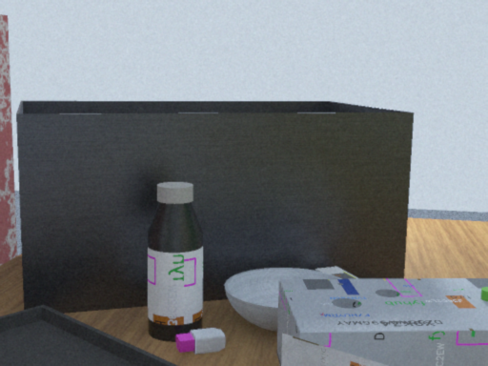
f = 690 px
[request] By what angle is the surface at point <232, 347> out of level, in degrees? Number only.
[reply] 0
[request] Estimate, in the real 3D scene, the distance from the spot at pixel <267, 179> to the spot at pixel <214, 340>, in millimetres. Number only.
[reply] 183
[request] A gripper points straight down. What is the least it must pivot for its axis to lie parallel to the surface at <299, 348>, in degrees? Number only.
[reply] 0
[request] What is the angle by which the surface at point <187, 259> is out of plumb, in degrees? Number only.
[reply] 0
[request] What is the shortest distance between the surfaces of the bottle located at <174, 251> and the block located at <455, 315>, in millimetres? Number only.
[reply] 74
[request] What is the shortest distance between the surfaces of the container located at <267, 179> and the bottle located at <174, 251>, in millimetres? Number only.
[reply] 44
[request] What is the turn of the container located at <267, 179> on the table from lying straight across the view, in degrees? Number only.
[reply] 17
